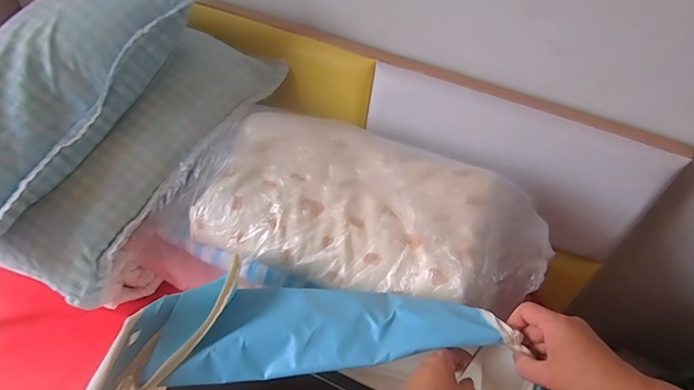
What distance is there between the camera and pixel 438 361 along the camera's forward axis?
40.1cm

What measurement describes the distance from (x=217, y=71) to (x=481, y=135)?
0.475 metres

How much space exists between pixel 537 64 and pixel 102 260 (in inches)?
29.34

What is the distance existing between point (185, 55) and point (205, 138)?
0.503 ft

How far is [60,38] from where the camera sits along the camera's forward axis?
583mm

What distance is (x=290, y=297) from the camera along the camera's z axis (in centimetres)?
52.1

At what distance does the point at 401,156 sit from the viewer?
0.637 metres

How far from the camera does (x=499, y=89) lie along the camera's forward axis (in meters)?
0.671

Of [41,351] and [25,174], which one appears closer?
[25,174]

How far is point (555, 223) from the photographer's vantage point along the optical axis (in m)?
0.725

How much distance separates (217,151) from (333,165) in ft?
0.624

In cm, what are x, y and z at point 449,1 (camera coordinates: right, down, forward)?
(16.8, -31.5, 66.6)

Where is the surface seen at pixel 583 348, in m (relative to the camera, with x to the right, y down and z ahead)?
(0.214, 0.138, 0.369)

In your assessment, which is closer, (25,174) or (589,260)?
(25,174)

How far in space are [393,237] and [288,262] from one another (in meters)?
0.162

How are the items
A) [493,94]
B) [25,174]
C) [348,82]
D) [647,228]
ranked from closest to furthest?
1. [25,174]
2. [493,94]
3. [348,82]
4. [647,228]

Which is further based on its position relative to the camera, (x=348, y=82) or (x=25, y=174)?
(x=348, y=82)

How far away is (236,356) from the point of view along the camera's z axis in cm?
47.1

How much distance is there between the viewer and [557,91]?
2.297 ft

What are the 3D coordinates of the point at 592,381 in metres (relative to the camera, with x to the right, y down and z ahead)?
(0.214, 0.162, 0.356)

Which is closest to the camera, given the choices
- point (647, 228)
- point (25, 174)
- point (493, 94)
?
point (25, 174)

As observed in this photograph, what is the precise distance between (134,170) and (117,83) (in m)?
0.132

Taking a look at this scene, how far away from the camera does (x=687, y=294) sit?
875 mm
